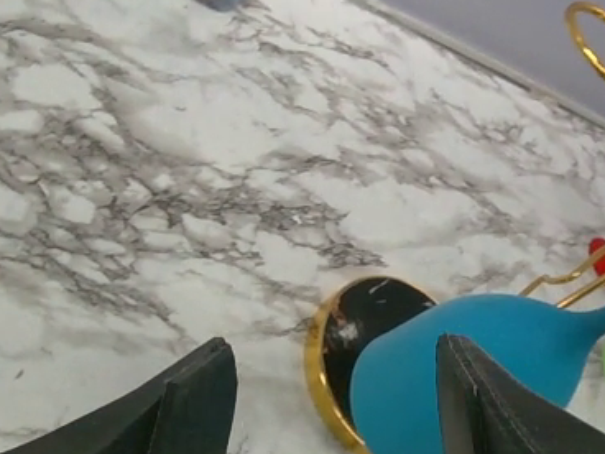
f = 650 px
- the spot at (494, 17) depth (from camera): 79.7 cm
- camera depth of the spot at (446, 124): 71.3 cm
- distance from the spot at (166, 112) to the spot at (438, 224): 27.3 cm
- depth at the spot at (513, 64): 86.0 cm
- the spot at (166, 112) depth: 51.9 cm
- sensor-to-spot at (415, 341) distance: 28.2 cm
